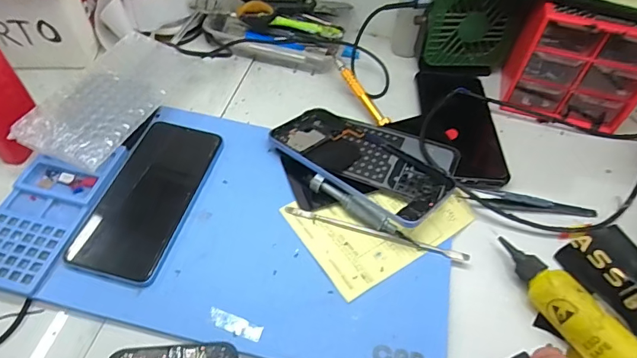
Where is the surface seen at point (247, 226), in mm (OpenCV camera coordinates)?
(-63, 41, 387)

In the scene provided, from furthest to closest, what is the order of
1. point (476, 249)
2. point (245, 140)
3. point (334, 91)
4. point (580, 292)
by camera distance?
point (334, 91)
point (245, 140)
point (476, 249)
point (580, 292)

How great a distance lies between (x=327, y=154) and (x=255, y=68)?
173mm

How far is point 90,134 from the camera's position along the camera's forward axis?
379 mm

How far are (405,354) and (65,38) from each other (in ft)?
1.543

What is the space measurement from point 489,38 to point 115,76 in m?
0.406

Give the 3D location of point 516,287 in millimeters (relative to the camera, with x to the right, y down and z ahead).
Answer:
(167, 91, 370)

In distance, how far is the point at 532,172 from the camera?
0.459m

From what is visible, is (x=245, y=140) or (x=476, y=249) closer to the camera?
(x=476, y=249)

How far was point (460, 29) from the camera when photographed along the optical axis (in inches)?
19.50

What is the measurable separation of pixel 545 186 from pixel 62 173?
18.28 inches

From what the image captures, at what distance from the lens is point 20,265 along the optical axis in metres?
0.344

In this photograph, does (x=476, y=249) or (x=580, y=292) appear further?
(x=476, y=249)

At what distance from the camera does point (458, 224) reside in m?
0.399

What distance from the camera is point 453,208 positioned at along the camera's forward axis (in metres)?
0.403

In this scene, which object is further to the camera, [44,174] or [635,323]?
[44,174]

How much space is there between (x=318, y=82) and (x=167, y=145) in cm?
18.7

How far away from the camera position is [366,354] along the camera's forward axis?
1.058ft

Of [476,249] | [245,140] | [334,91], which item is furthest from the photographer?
[334,91]

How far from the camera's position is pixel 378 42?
578 millimetres

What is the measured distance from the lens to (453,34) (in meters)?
0.498

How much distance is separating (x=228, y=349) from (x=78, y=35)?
40.0 centimetres

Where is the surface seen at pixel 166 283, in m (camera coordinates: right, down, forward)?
(-0.121, 0.083, 0.349)
